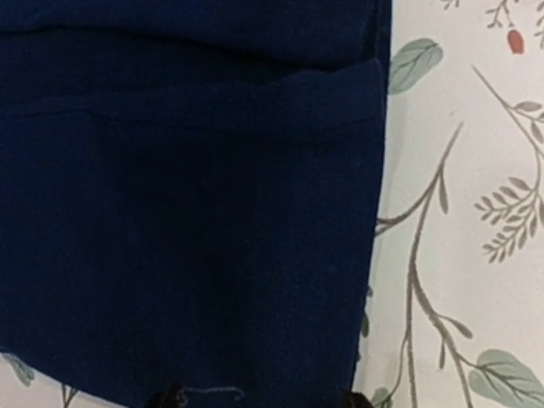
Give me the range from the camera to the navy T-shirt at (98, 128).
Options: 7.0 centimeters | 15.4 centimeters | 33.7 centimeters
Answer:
15.4 centimeters
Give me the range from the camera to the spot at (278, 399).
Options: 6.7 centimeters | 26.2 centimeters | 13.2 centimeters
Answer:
13.2 centimeters
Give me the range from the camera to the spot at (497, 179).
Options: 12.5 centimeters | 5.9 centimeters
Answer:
12.5 centimeters
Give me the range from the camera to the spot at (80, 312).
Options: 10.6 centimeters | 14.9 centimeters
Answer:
14.9 centimeters
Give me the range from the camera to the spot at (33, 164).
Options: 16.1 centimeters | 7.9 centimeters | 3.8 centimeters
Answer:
16.1 centimeters
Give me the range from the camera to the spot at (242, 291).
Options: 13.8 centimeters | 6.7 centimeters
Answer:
13.8 centimeters
